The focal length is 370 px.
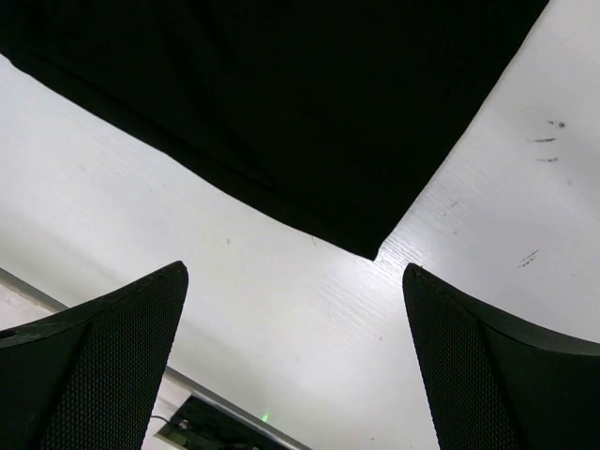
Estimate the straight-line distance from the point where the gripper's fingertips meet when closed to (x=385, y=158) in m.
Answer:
0.132

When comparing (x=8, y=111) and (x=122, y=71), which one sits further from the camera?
(x=8, y=111)

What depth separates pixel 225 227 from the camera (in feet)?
0.995

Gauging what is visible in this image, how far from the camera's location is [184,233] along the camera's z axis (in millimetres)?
314

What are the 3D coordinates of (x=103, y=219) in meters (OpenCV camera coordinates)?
(-0.181, -0.002, 0.323)

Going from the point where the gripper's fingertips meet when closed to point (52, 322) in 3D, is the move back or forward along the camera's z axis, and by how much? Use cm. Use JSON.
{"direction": "back", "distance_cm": 6.4}

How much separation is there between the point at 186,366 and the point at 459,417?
1.218 ft

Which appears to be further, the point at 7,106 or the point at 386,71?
the point at 7,106

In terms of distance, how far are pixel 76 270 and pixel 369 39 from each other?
341 millimetres

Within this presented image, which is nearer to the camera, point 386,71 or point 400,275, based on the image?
point 386,71

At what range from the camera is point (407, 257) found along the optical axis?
0.286 m

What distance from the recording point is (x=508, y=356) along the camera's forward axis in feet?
0.228

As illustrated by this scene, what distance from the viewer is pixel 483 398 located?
3.14 inches

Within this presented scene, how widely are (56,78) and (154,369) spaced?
24.5 cm

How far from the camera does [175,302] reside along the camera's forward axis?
5.38 inches

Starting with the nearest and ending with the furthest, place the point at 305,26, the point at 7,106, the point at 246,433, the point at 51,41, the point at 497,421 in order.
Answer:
the point at 497,421, the point at 305,26, the point at 51,41, the point at 7,106, the point at 246,433

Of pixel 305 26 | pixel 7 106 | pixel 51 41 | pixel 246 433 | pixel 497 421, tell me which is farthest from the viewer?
pixel 246 433

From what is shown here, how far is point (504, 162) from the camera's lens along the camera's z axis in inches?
9.38

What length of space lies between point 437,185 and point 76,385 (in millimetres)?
232

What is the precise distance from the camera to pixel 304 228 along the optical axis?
0.288 metres

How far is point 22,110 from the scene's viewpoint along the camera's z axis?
0.284m

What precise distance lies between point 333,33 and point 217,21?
7.2 cm

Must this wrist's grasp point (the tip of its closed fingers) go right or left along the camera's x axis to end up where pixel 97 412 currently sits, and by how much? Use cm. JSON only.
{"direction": "left", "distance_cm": 4.4}

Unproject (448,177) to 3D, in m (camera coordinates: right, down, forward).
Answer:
(0.095, -0.030, 0.250)

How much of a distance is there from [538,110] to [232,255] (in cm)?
24.6

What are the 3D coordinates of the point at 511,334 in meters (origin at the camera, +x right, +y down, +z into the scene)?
(0.043, 0.024, 0.077)

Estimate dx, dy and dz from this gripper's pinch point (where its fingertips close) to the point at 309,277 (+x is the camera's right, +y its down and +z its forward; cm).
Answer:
(0.7, 2.7, 16.3)
